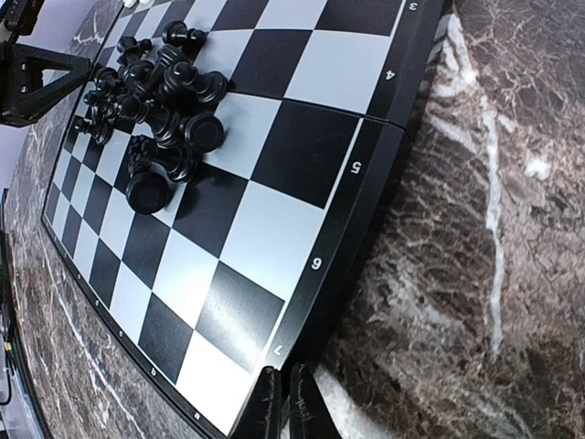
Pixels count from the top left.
Quick sanity check: the spot at pixel (156, 347) more than 66 mm out from the camera?
yes
Which sits closer to the camera, the spot at pixel (191, 408) or the spot at pixel (455, 369), in this frame?
spot at pixel (455, 369)
Report the depth value at the board at (265, 229). Answer in millimetres. Digits only.
107
Camera-to-spot at pixel (436, 47) range, in millimetres? Digits only.
98
What's the depth to the spot at pixel (409, 73), in millimetres? Digits only.
91
Does the gap between the lens and the spot at pixel (469, 305) exceed 63 mm?
yes
Along the viewing direction, how far away is the spot at pixel (340, 62), in millimetres? Digits only.
101
